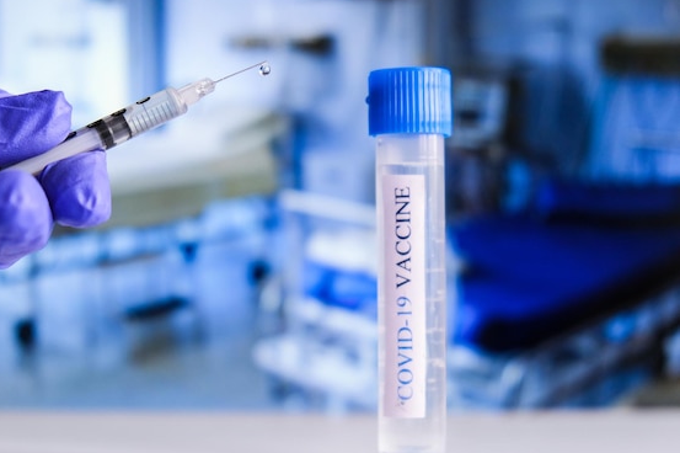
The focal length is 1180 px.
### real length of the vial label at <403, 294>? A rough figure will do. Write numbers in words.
Five centimetres

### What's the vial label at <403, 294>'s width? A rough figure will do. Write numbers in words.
One centimetre

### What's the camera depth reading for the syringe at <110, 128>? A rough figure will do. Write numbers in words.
Twenty-five centimetres

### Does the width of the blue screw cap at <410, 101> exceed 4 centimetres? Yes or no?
No

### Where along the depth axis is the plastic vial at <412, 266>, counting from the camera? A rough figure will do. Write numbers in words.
Twenty-five centimetres

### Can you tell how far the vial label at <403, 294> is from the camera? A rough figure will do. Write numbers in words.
Twenty-five centimetres

